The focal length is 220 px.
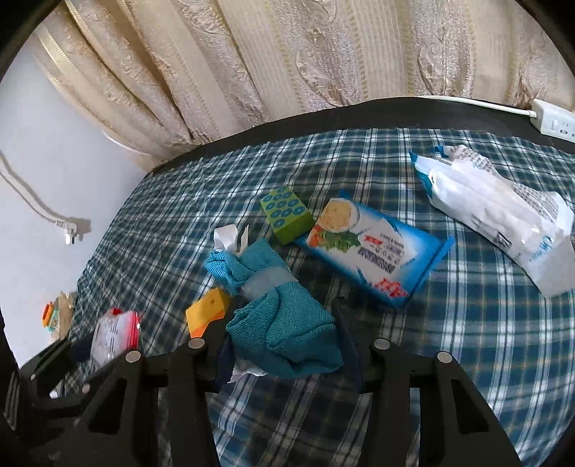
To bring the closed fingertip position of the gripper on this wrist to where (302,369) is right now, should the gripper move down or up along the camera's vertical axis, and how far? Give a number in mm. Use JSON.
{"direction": "down", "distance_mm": 25}

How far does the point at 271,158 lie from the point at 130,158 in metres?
0.469

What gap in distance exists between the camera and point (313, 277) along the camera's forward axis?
0.149m

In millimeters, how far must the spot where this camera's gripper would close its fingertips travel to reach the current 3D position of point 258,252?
37

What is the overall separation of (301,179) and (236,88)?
0.212 metres

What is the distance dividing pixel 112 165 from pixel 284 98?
0.489m

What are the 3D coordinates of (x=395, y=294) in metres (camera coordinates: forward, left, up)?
(0.100, -0.054, -0.026)

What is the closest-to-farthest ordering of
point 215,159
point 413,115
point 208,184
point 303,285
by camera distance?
1. point 303,285
2. point 413,115
3. point 208,184
4. point 215,159

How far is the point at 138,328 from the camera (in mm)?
112

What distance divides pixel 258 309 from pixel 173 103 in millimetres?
437

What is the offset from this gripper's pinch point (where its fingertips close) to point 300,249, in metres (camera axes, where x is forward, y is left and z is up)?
(0.038, -0.009, 0.032)

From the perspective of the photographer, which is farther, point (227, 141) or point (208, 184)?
point (227, 141)

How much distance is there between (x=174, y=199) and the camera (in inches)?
13.06

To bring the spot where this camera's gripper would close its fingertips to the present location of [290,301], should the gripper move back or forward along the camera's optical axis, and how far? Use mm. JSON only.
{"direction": "back", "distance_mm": 28}

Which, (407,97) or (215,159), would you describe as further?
(215,159)

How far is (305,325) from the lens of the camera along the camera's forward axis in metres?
0.092

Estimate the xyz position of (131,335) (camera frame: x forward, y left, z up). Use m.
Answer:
(0.107, 0.100, -0.059)

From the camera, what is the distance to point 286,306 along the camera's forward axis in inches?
3.89

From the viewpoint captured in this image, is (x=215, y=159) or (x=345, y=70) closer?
(x=345, y=70)

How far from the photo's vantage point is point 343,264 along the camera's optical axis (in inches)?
4.83

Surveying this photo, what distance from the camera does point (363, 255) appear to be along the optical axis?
120 millimetres

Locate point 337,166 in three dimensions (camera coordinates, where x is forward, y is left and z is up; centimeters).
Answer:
(20.5, -4.9, 7.6)

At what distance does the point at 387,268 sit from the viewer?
0.110m

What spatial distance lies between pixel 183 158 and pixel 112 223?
281 mm

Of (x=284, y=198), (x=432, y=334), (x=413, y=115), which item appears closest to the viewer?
(x=432, y=334)

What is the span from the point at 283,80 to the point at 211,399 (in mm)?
386

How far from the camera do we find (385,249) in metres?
0.116
